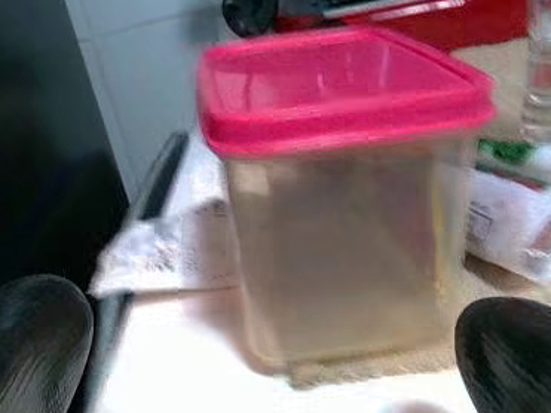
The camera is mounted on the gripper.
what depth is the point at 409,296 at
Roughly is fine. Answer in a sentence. Looking through the camera, the point at 409,296 is about 6 inches away.
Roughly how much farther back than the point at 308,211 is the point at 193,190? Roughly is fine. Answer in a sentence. The depth of the point at 193,190 minus the depth of the point at 308,211 comes out to 6 inches.
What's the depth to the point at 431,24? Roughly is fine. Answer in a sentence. From the viewpoint of this photo, the point at 431,24 is 17 inches away.
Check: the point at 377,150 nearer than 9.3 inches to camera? yes
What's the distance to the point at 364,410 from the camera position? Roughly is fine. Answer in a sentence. Relative to the camera, the point at 364,410 sits at a depth of 6 inches.
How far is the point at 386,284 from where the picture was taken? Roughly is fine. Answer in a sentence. The point at 386,284 lies at roughly 6 inches from the camera.
